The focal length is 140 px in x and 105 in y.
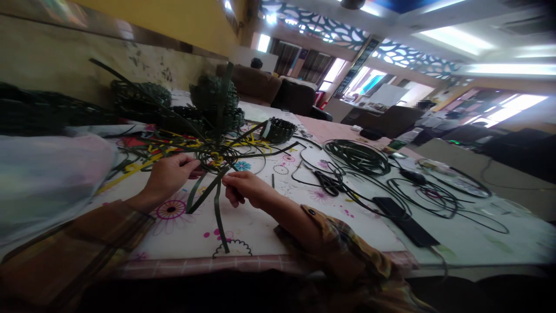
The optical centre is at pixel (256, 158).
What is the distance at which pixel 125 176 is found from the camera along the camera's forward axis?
322 millimetres

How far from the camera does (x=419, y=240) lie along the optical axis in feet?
1.134

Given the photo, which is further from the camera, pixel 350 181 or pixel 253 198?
pixel 350 181

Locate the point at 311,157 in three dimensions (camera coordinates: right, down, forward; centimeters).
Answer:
(23.7, -0.8, 58.4)

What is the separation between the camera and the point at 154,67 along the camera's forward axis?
71.0 cm

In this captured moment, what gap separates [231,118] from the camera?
1.823ft

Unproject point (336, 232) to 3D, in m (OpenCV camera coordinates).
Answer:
(0.130, 0.159, 0.222)

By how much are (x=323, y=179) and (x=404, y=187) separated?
1.341 feet

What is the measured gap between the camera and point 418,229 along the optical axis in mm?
373

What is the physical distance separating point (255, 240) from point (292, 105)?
1.766 m

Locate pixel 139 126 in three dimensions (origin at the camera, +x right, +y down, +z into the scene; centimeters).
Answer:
(-39.0, -14.7, 44.9)

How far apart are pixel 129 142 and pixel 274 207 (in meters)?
0.498

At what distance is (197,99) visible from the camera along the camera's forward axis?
1.573 feet

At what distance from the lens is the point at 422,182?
62.6 centimetres

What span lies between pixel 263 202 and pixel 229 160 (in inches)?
6.06

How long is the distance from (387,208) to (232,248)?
480 millimetres

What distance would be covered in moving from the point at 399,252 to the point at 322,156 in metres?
0.438

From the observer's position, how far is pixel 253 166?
1.487ft

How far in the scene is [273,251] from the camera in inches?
9.90
